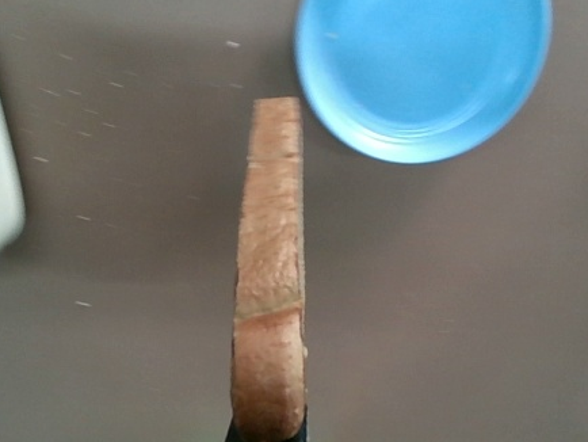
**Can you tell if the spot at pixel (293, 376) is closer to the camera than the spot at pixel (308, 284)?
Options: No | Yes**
Yes

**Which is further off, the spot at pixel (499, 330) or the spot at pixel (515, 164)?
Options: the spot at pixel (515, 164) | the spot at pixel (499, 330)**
the spot at pixel (499, 330)

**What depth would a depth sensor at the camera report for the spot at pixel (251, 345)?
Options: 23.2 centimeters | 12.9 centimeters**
12.9 centimeters

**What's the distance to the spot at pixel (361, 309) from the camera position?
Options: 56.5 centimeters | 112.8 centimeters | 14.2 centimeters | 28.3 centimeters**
56.5 centimeters

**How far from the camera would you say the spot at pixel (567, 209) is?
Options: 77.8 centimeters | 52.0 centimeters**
52.0 centimeters

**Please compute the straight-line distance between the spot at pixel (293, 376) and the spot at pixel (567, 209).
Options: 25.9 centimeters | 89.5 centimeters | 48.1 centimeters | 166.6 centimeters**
48.1 centimeters

